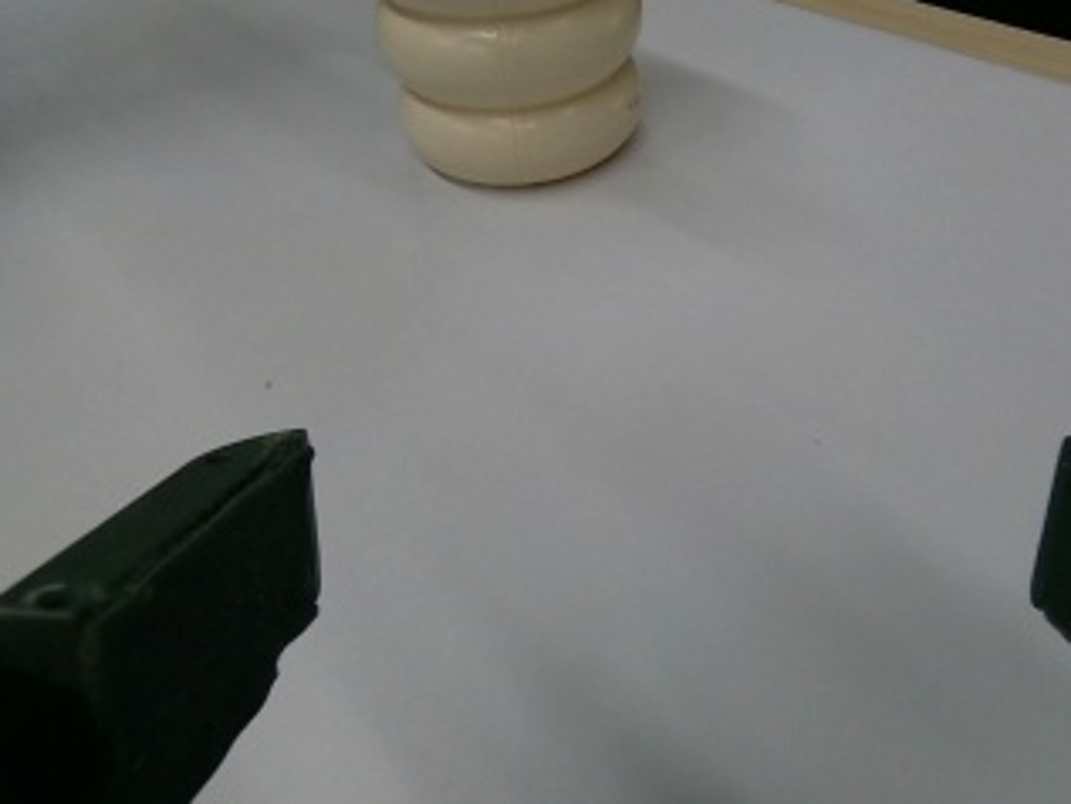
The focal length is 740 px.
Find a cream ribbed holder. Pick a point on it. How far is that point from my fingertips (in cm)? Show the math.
Where the fingertips would meet: pixel (657, 455), depth ≈ 11.2 cm
Cream ribbed holder: pixel (515, 69), depth ≈ 25.4 cm
Forward = object depth − fingertip depth = 25.4 − 11.2 = 14.2 cm
Right of the fingertips ≈ -3.8 cm
Down from the fingertips ≈ -12.4 cm
Total distance = √(forward² + right² + down²) = √(14.2² + (-3.8)² + (-12.4)²) = 19.2 cm
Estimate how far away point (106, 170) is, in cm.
32.9
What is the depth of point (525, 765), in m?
0.154
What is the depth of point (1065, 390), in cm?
20.8
